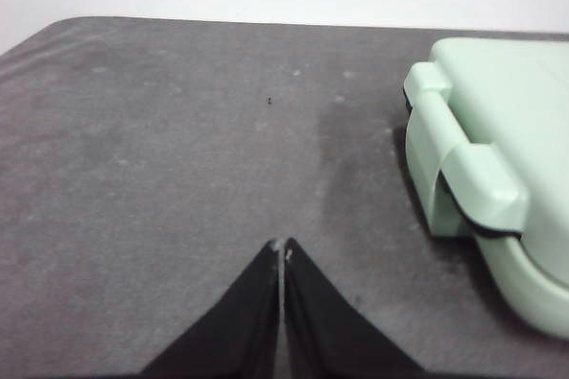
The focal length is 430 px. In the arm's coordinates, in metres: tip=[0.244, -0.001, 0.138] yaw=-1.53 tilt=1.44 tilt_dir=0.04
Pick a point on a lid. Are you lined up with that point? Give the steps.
Lid: pixel (495, 122)
Where the gripper would land, going straight down: below the picture
Offset right in the picture ≈ 0.126 m
Offset up in the picture ≈ 0.140 m
Picture right, in the arm's axes = (cos(yaw), sin(yaw)) = (cos(-1.53), sin(-1.53)) = (0.041, -0.999)
Picture up, in the arm's axes = (-sin(yaw), cos(yaw)) = (0.999, 0.041)
Move = offset right · picture right + offset up · picture up = 0.126 · (0.041, -0.999) + 0.140 · (0.999, 0.041) = (0.145, -0.120) m
New position = tip + move = (0.244, -0.001) + (0.145, -0.120) = (0.389, -0.121) m
Length of the move = √(0.145² + (-0.120)²) = 0.188 m
Lined up (within 0.02 m)? 0.188 ≥ 0.02, so no
